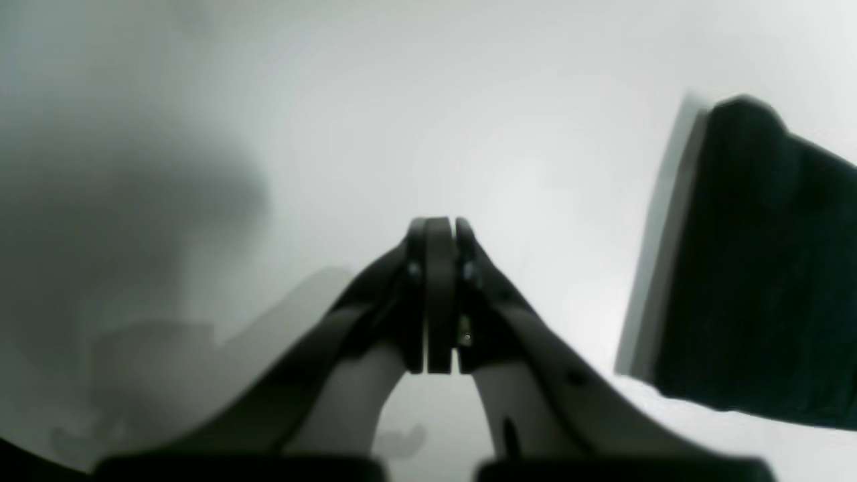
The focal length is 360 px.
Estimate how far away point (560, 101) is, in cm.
20.8
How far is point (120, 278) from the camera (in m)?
0.172
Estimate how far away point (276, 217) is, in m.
0.185
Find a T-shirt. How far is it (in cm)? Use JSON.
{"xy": [757, 267], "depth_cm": 22.4}
